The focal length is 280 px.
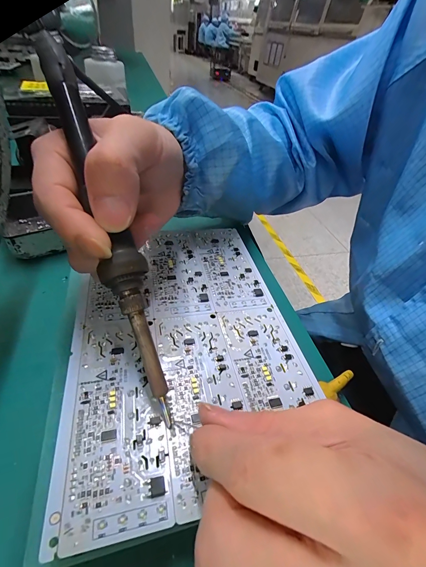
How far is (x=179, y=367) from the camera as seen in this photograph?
0.158 meters

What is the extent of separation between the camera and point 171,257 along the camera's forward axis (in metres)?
0.233

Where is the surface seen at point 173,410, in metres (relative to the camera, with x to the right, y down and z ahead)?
(-0.020, 0.065, 0.140)

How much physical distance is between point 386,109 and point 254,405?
0.265 meters

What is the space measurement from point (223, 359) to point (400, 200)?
0.675ft

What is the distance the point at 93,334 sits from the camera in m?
0.168

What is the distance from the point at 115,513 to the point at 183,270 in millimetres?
151

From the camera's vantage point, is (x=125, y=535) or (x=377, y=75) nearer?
(x=125, y=535)

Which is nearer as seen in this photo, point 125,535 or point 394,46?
point 125,535

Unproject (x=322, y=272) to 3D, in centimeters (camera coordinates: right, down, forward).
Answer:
(57.2, -5.6, 144.9)

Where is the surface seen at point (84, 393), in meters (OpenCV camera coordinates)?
(-0.066, 0.056, 0.142)

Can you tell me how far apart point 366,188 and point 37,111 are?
385mm

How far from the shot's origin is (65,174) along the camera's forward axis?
0.134m

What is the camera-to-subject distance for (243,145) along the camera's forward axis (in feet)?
0.625

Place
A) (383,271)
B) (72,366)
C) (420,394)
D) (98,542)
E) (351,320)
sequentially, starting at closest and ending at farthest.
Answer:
(98,542) → (72,366) → (420,394) → (383,271) → (351,320)

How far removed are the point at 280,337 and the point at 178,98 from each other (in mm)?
168

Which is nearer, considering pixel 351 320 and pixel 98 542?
pixel 98 542

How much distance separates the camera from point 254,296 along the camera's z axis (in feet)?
0.681

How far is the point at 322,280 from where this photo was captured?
4.616ft

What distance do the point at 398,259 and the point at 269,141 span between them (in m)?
0.156

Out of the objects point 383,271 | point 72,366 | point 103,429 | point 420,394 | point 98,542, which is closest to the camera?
point 98,542

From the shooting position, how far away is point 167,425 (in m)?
0.135

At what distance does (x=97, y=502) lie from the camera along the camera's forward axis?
111 mm
